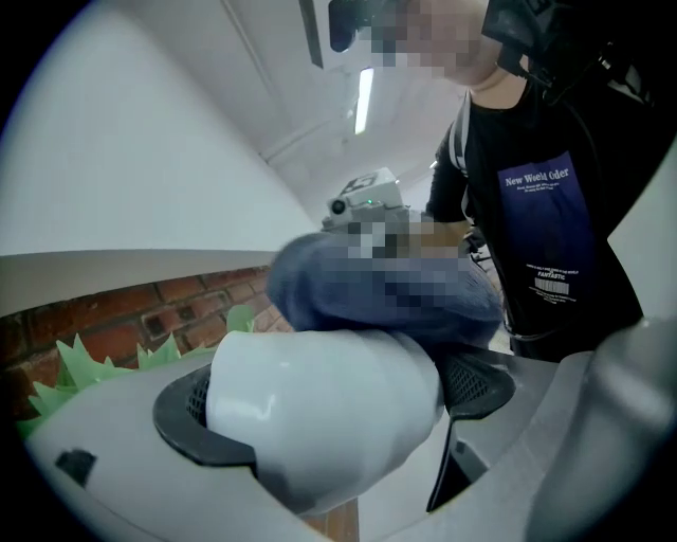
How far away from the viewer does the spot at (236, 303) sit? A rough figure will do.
16 inches.

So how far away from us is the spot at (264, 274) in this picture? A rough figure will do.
25 inches.

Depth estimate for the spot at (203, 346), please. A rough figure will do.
10 inches.

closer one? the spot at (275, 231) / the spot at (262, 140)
The spot at (275, 231).

